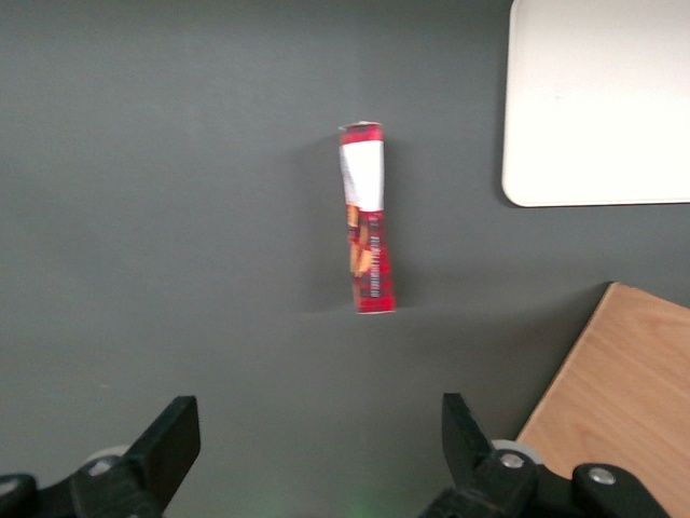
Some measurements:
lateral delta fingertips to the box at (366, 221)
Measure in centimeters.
Around 3 cm right.
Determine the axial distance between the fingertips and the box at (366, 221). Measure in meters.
Estimated 0.30 m.
